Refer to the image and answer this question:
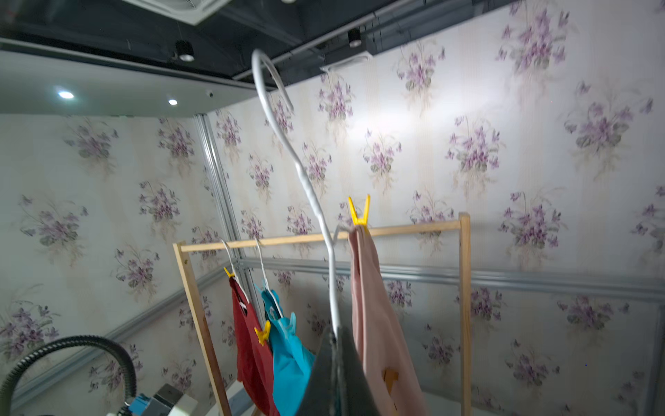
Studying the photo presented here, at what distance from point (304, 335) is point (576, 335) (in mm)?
841

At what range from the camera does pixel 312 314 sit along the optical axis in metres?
0.93

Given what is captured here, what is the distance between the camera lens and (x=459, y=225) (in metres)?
0.38

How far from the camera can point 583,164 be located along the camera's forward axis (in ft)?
1.57

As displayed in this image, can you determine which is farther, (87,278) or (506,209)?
(87,278)

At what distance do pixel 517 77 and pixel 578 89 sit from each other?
4.21 inches

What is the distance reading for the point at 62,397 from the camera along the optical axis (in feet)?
1.85

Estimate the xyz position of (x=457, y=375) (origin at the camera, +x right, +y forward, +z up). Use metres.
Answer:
(0.378, 0.718, -0.486)

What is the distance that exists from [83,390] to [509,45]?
4.146 feet

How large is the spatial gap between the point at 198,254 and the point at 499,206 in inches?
38.17

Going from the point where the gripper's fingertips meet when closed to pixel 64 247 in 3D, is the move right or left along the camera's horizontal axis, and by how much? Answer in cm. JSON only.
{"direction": "left", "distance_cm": 66.7}

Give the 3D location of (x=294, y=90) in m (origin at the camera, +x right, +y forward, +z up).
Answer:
(-0.126, 0.730, 0.339)

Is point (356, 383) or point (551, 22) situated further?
point (551, 22)

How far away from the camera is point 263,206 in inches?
35.10

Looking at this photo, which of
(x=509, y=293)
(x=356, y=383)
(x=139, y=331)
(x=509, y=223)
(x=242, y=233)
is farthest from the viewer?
(x=242, y=233)

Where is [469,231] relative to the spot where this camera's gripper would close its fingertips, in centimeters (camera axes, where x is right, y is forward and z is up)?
(21.3, 27.7, 1.4)

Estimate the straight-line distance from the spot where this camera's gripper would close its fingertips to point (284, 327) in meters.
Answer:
0.35

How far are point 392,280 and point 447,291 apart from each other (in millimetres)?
155

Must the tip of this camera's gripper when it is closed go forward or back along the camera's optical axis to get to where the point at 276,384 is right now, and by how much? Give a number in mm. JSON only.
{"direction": "forward", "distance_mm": 309}

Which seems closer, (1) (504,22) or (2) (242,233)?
(1) (504,22)

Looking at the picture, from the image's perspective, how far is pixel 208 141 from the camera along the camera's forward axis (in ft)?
2.92

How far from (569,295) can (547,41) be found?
524 millimetres

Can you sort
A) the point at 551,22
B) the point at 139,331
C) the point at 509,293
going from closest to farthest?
the point at 551,22
the point at 509,293
the point at 139,331

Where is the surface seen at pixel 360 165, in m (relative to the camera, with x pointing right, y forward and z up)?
(0.077, 0.697, 0.116)

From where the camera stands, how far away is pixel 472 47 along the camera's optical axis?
51.9cm

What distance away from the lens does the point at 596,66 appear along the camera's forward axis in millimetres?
438

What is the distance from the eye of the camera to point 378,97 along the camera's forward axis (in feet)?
2.07
